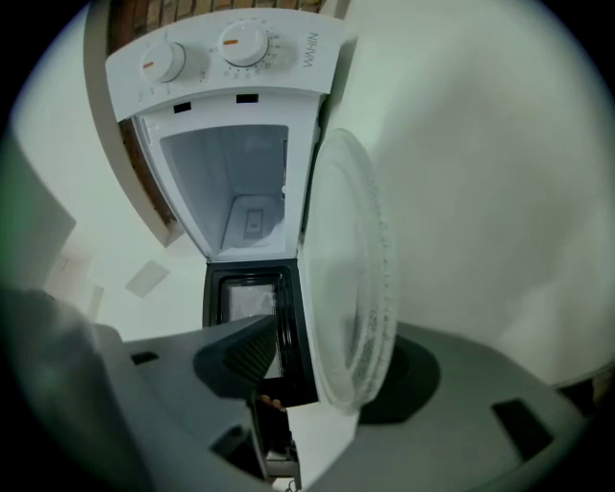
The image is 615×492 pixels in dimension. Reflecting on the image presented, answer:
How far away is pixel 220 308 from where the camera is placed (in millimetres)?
286

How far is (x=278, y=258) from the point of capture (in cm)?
36.8

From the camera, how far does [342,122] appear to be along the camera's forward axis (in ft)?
0.414

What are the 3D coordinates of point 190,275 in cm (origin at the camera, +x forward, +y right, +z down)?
(61.9, -64.2, 16.3)

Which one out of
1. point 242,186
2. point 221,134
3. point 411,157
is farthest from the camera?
point 242,186

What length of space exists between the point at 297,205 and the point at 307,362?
0.322 meters

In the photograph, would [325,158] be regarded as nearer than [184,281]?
Yes

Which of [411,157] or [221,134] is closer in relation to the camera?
[411,157]

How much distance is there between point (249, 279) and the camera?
0.337 metres

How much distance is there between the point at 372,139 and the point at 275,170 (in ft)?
1.373

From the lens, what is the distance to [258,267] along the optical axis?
1.132 ft

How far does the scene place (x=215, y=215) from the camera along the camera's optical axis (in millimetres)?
331

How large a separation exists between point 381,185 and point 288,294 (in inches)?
11.95

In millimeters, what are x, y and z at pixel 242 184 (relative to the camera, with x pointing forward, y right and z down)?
(453, -245, -205)

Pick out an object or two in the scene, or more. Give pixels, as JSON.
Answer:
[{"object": "turntable plate", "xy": [357, 278]}]

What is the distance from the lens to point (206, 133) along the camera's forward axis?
0.794 ft

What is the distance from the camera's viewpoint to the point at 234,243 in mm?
365

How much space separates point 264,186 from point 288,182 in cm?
31.3
